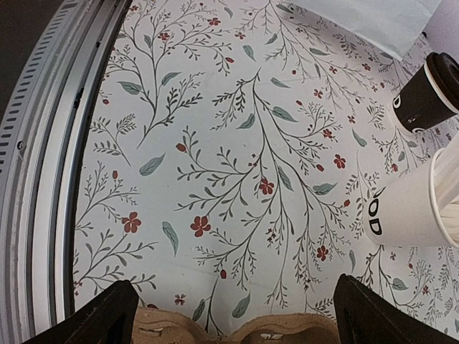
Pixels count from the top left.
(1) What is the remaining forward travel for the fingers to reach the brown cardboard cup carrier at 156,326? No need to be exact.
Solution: About 2cm along the axis.
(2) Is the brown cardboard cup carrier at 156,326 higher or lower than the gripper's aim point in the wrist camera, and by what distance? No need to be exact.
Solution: Shift 7cm down to line up.
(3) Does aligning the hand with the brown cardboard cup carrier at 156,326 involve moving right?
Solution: No.
